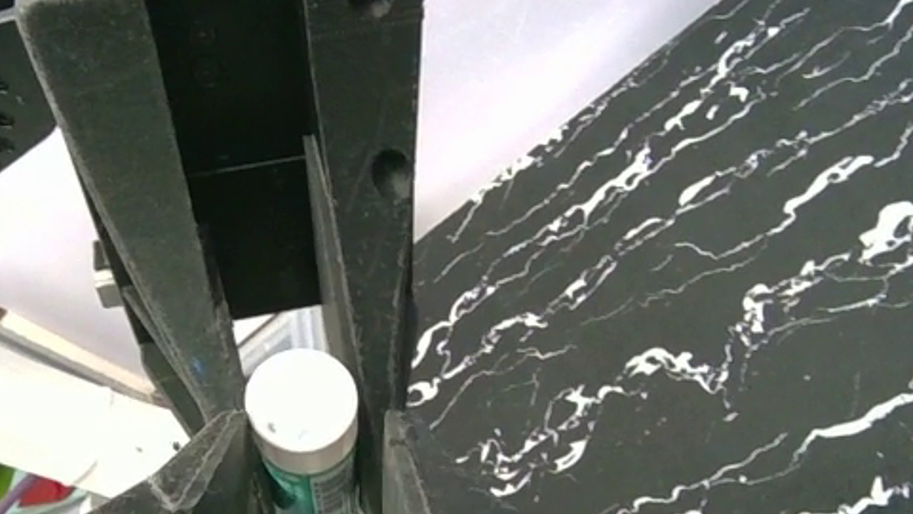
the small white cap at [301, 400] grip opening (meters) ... 0.019
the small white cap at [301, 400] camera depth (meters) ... 0.145
